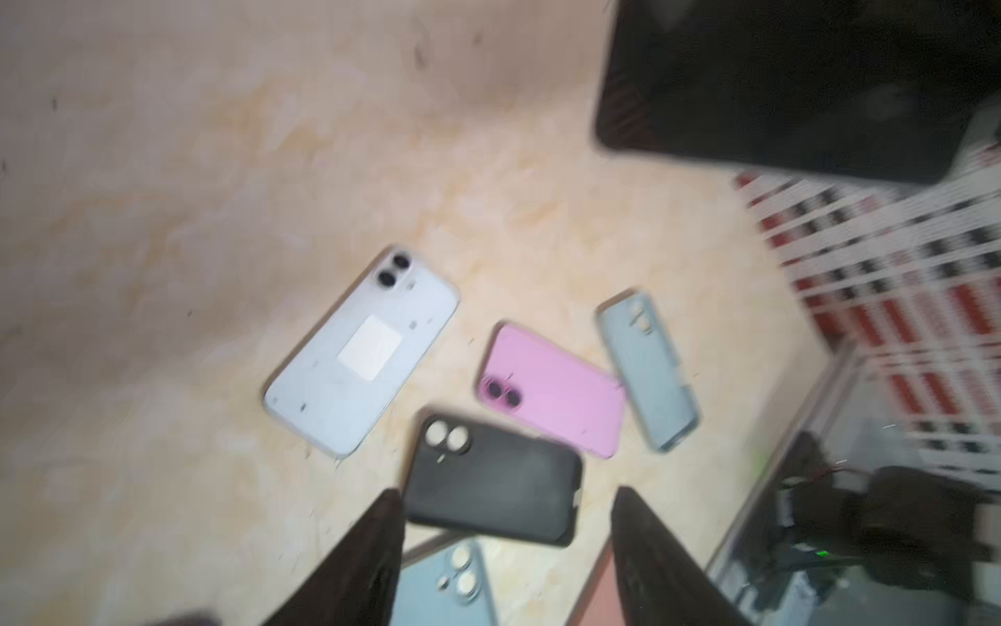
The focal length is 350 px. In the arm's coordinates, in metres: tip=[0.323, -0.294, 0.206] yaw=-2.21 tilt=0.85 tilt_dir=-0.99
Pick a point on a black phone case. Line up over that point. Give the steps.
Black phone case: pixel (502, 488)
Where the gripper would land: (410, 462)
Offset right in the picture ≈ 0.076 m
Offset up in the picture ≈ -0.021 m
Picture right, in the arm's axes = (cos(yaw), sin(yaw)) = (cos(-2.21), sin(-2.21)) = (-0.597, -0.803)
Picture up, in the arm's axes = (-sin(yaw), cos(yaw)) = (0.803, -0.597)
Move = offset right * picture right + offset up * picture up = 0.076 * (-0.597, -0.803) + (-0.021) * (0.803, -0.597) = (-0.062, -0.048) m
New position = tip + move = (0.323, -0.294) + (-0.062, -0.048) = (0.261, -0.342) m
Length of the move = sqrt((-0.062)^2 + (-0.048)^2) = 0.078 m
Lined up before the move (within 0.02 m)? 0.078 >= 0.02, so no
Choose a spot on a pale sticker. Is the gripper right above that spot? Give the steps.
Pale sticker: pixel (370, 348)
Where the gripper would land: (410, 462)
Offset right in the picture ≈ -0.037 m
Offset up in the picture ≈ 0.076 m
Picture right, in the arm's axes = (cos(yaw), sin(yaw)) = (cos(-2.21), sin(-2.21)) = (-0.597, -0.803)
Picture up, in the arm's axes = (-sin(yaw), cos(yaw)) = (0.803, -0.597)
Move = offset right * picture right + offset up * picture up = -0.037 * (-0.597, -0.803) + 0.076 * (0.803, -0.597) = (0.083, -0.016) m
New position = tip + move = (0.323, -0.294) + (0.083, -0.016) = (0.406, -0.310) m
Length of the move = sqrt(0.083^2 + (-0.016)^2) = 0.085 m
Lined up (within 0.02 m)? 0.085 >= 0.02, so no
